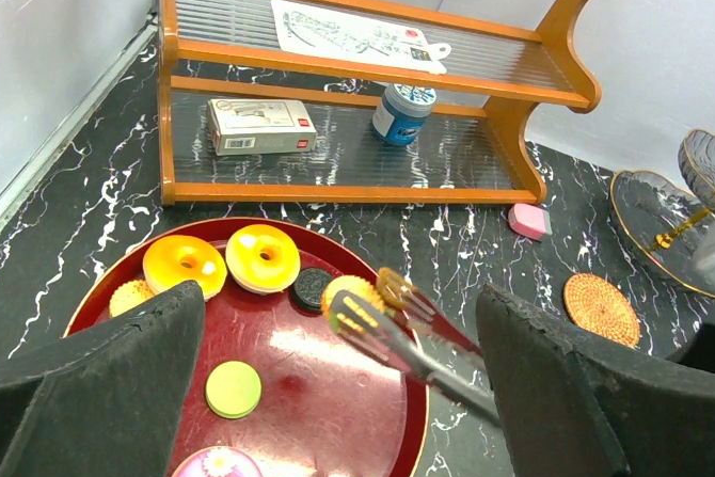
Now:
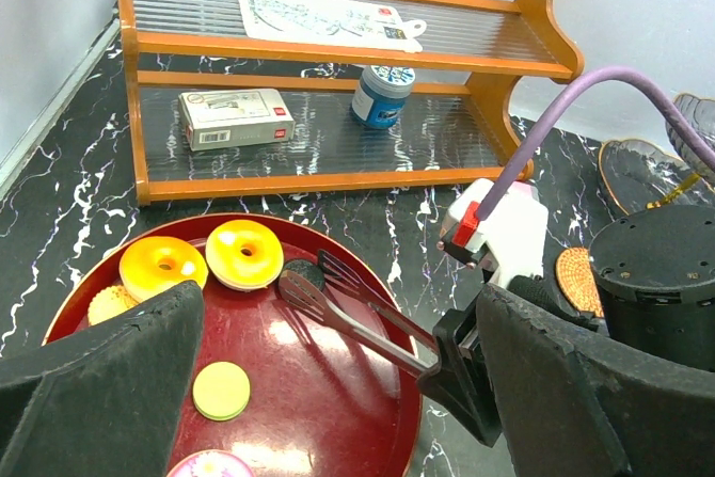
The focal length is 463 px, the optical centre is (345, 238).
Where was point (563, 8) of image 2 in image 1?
[585, 39]
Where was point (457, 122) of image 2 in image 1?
[473, 143]
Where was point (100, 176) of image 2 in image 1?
[127, 174]
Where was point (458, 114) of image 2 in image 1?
[474, 136]
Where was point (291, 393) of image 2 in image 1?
[301, 396]
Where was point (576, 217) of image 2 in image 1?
[586, 243]
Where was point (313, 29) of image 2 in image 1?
[342, 46]
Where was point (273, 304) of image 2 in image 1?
[287, 309]
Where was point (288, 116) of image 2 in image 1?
[311, 128]
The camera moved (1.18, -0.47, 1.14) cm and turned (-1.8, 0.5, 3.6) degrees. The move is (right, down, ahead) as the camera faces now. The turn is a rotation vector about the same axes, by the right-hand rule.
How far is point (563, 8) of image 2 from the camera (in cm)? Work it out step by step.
Same point in image 1: (585, 39)
Lens distortion: small
Corrected for the turn = (585, 39) rotated by (1.8, -0.5, -3.6) degrees = (570, 8)
Disparity in x = 570 − 563 = 7 px, too small to triangulate
Depth ≈ 62.7 cm
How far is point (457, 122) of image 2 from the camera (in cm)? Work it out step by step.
Same point in image 1: (473, 143)
Lens distortion: small
Corrected for the turn = (473, 143) rotated by (1.8, -0.5, -3.6) degrees = (463, 120)
Disparity in x = 463 − 457 = 6 px, too small to triangulate
Depth ≈ 68.2 cm
